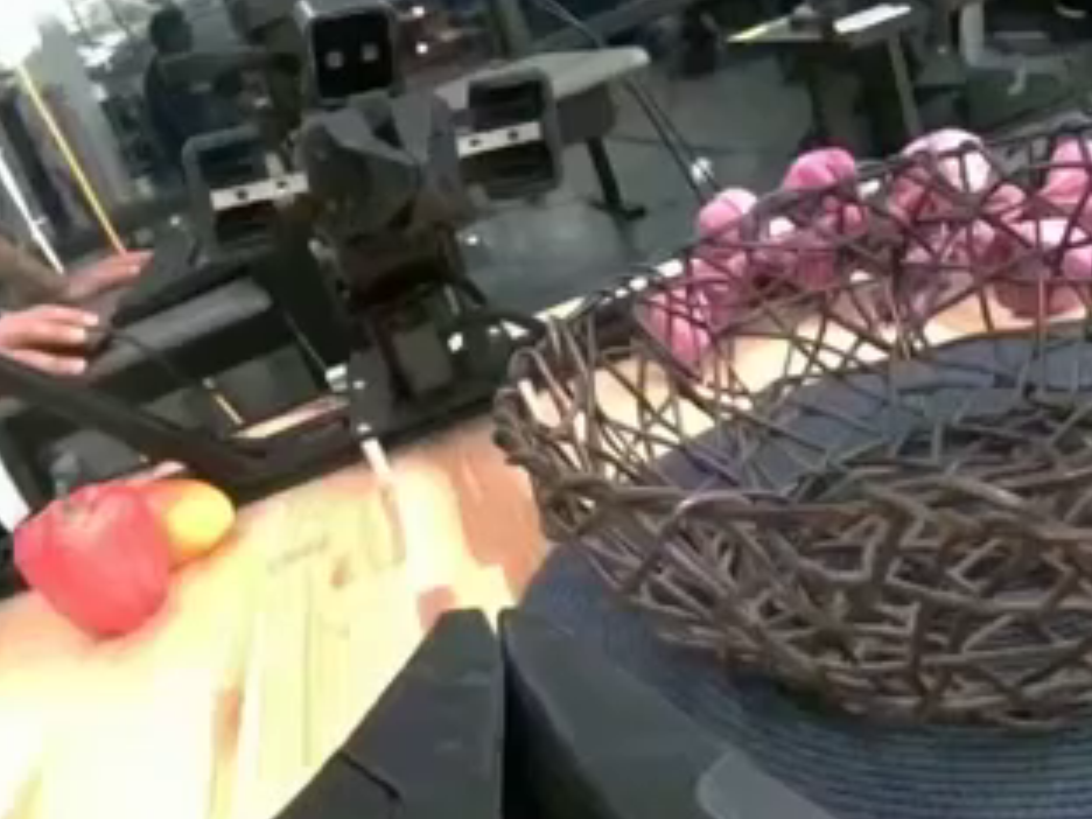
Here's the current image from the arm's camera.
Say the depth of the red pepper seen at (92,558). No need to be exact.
0.63 metres

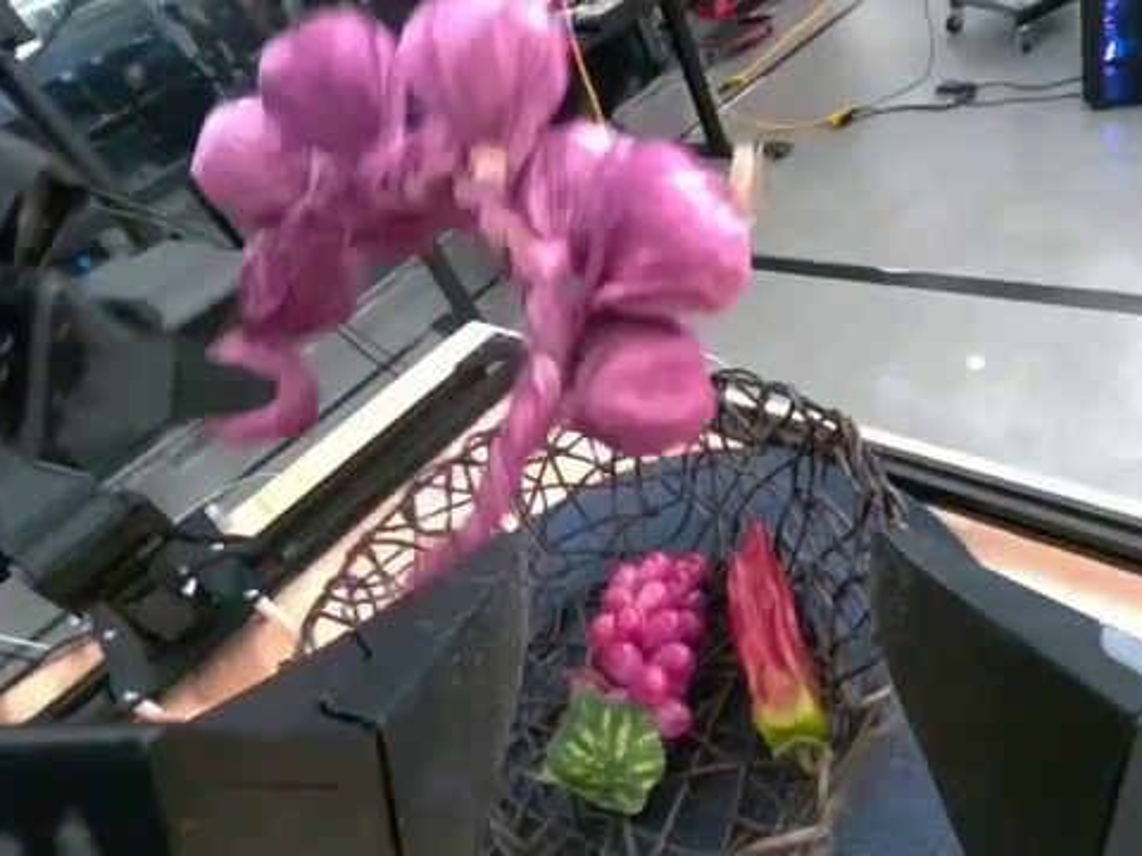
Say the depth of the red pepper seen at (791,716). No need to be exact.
0.33 metres

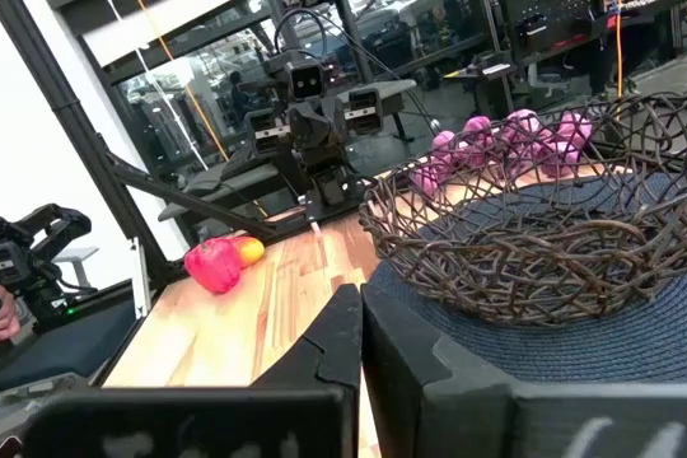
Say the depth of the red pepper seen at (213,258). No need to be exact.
0.63 metres

